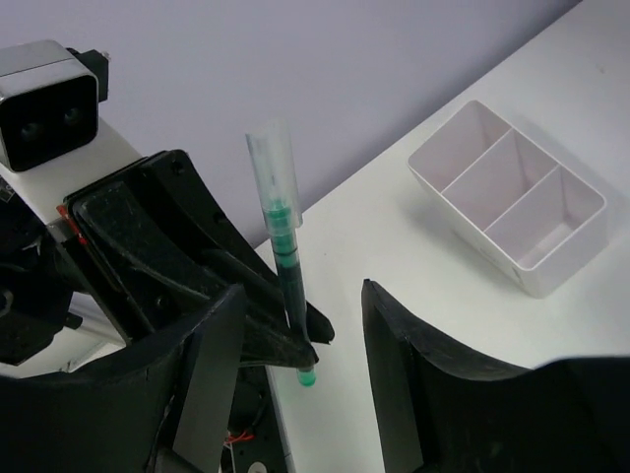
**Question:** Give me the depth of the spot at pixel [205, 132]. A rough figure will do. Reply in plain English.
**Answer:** Roughly 55 cm from the viewpoint.

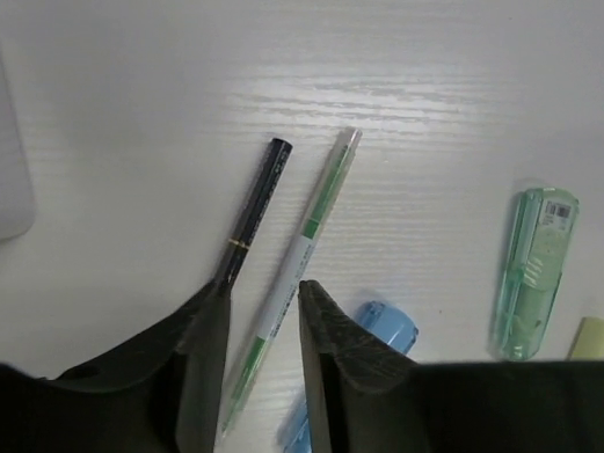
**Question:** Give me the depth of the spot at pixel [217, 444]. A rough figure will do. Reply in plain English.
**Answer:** Roughly 20 cm from the viewpoint.

